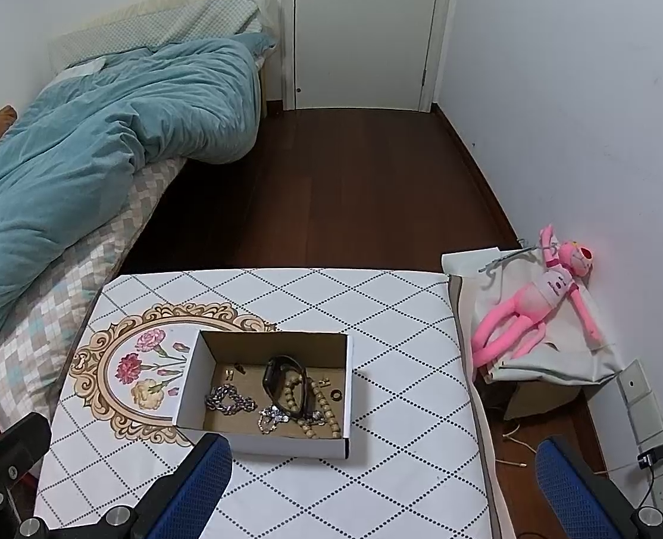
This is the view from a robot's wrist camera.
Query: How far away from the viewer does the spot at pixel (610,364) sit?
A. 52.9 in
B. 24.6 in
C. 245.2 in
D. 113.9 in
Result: B
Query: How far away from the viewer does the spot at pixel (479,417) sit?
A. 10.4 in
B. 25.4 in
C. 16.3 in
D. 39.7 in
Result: C
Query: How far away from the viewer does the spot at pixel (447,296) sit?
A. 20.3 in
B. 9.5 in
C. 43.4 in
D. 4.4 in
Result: A
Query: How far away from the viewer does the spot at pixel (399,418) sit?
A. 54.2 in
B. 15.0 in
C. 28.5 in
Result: B
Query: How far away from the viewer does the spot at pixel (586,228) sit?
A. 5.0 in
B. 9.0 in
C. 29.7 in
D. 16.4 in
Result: C
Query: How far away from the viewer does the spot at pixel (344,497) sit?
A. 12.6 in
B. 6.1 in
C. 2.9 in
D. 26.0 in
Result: A
